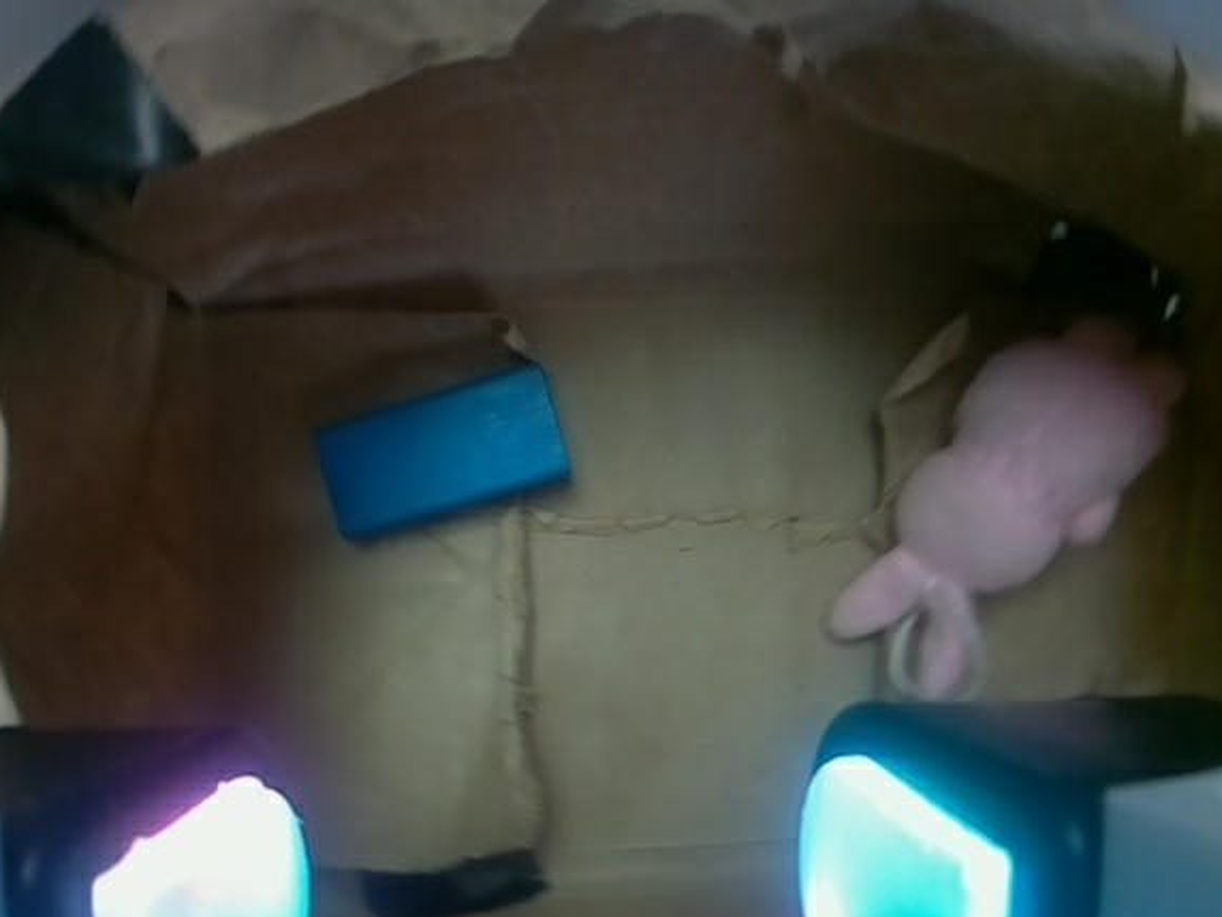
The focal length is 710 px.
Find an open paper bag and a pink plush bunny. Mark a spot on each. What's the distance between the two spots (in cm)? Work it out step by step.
Open paper bag: pixel (582, 129), depth: about 16.5 cm
Pink plush bunny: pixel (1017, 492), depth: about 16.7 cm
Offset in the image plane: about 13.8 cm
Depth offset = 16.7 - 16.5 = 0.2 cm
Distance = sqrt(offset in the image plane^2 + depth offset^2) = sqrt(13.8^2 + 0.2^2) = 13.8 cm
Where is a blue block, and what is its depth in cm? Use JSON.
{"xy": [447, 447], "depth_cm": 20.5}
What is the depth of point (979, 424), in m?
0.176
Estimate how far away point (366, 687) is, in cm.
21.3
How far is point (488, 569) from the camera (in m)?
0.213
